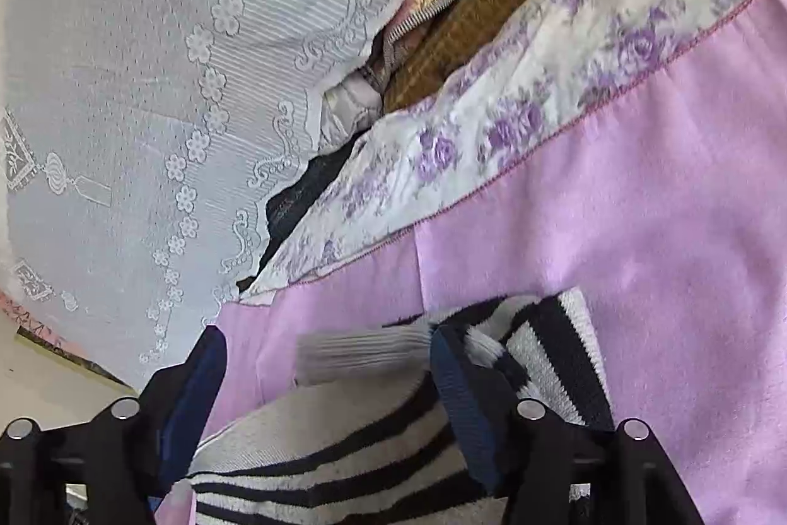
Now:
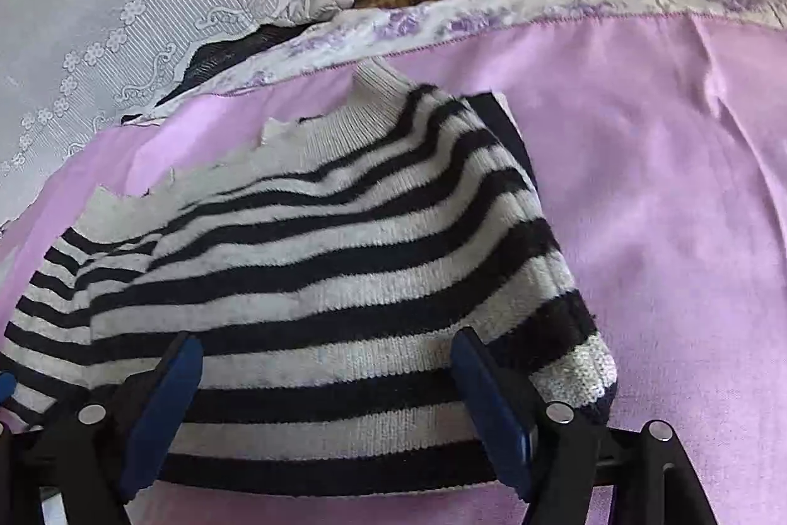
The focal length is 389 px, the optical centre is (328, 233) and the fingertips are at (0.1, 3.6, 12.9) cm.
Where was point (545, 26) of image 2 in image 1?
[601, 117]
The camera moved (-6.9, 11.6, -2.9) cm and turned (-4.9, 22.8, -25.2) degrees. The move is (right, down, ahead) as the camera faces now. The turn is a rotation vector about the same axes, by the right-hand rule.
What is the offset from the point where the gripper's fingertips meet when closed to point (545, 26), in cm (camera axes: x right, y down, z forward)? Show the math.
Match in image 1: (601, 117)
Lens distortion: too large to triangulate
Estimated depth: about 20.3 cm
Right of the camera: about 14.4 cm
Down from the camera: about -13.8 cm
From the fingertips = (right, down, depth) - fingertips = (14.4, -13.8, 20.3) - (0.1, 3.6, 12.9) = (14.3, -17.4, 7.4) cm
Between the fingers? no
